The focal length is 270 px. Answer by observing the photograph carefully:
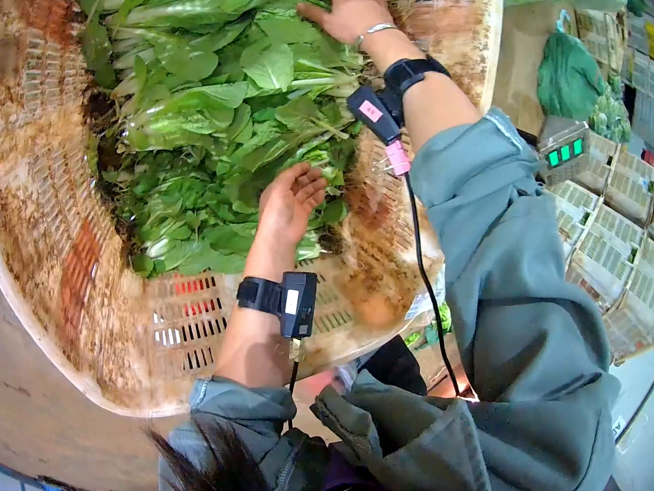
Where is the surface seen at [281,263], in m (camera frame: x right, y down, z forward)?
(-0.052, 0.021, 0.309)

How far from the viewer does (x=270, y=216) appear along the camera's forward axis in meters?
0.31

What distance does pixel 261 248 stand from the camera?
30.7 cm

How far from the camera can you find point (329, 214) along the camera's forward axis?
51.3 centimetres

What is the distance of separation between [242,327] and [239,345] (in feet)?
0.07

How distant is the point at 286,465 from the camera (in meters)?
0.17

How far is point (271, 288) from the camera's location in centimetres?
29.0

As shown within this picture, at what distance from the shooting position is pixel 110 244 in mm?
327

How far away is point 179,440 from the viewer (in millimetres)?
176

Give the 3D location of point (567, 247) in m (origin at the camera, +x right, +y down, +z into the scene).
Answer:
(1.119, 0.007, 0.890)

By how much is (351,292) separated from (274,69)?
1.187 feet

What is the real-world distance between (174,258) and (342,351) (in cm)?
32.8

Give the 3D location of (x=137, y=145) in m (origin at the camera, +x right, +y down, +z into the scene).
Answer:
(-0.267, -0.143, 0.296)

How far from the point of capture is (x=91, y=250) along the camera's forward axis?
0.26 m

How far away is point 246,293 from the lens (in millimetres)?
290
